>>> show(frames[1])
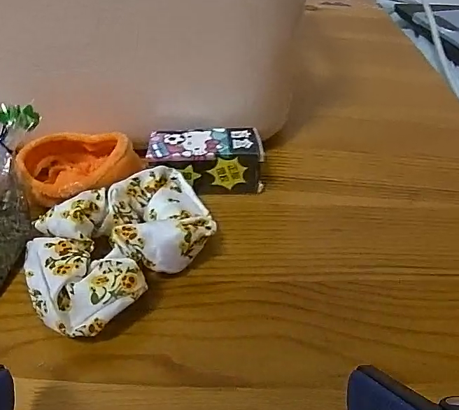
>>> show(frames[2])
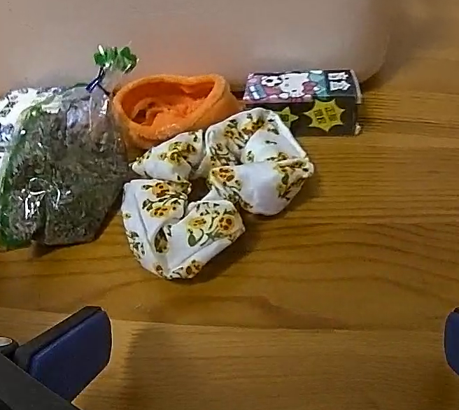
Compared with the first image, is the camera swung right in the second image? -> no
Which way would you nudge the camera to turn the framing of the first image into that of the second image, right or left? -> left
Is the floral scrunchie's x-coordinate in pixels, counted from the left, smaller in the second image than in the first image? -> no
